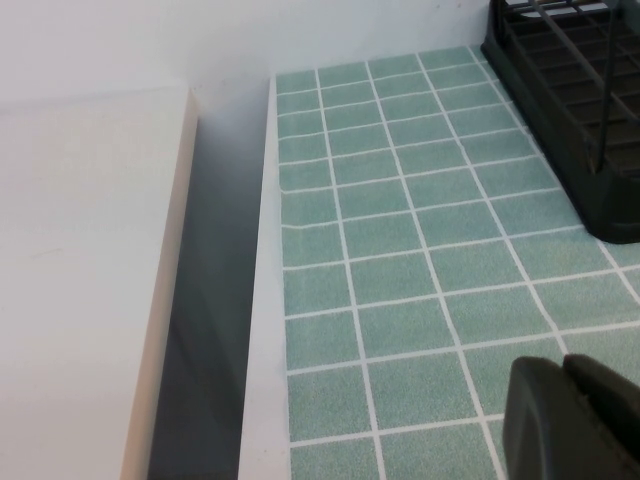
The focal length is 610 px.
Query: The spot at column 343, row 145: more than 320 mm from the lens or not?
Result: Yes
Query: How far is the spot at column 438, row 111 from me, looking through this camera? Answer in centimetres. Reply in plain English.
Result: The range from the camera to the spot at column 438, row 111 is 51.8 cm.
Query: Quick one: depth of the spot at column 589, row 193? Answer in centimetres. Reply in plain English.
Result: The camera sees the spot at column 589, row 193 at a depth of 37.5 cm.
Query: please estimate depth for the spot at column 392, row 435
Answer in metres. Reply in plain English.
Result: Measured from the camera, the spot at column 392, row 435 is 0.287 m away.
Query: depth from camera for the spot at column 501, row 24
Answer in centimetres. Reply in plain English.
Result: The spot at column 501, row 24 lies at roughly 54.3 cm from the camera.
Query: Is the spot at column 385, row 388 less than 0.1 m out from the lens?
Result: No
